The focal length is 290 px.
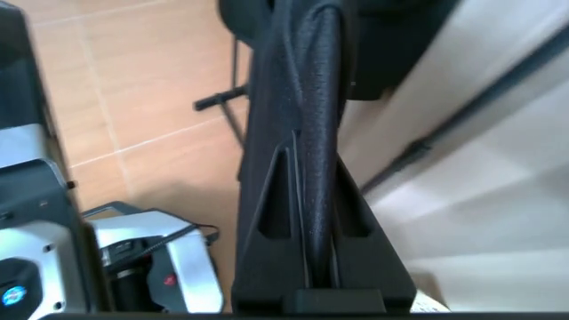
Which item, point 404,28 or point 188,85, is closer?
point 404,28

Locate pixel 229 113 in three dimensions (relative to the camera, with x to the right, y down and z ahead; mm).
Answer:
(-243, -221, 1343)

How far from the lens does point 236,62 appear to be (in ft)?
4.697

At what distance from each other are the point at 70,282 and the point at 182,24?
1.489 metres

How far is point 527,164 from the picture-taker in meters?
0.477

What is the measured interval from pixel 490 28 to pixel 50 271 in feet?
2.178

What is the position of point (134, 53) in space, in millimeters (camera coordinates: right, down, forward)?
(-709, -516, 1373)

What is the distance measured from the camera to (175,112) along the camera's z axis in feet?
4.252

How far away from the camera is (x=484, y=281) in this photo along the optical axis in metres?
0.719

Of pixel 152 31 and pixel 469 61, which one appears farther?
pixel 152 31

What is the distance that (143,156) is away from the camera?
119.1cm

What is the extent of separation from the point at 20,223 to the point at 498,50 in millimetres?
686

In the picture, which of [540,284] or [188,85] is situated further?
[188,85]

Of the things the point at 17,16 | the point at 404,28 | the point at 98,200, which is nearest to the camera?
the point at 17,16

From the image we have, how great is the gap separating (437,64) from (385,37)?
4.45 inches

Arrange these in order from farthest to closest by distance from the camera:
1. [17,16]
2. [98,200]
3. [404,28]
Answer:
[98,200]
[404,28]
[17,16]

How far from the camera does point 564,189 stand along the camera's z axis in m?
0.436

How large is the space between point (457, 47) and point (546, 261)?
1.407 feet

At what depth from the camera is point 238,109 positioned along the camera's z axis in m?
1.362

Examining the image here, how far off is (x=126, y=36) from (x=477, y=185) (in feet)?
5.172

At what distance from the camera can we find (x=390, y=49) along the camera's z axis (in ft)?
1.878

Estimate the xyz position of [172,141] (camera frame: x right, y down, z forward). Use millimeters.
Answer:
(-475, -81, 1240)

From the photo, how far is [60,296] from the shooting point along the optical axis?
0.289 m
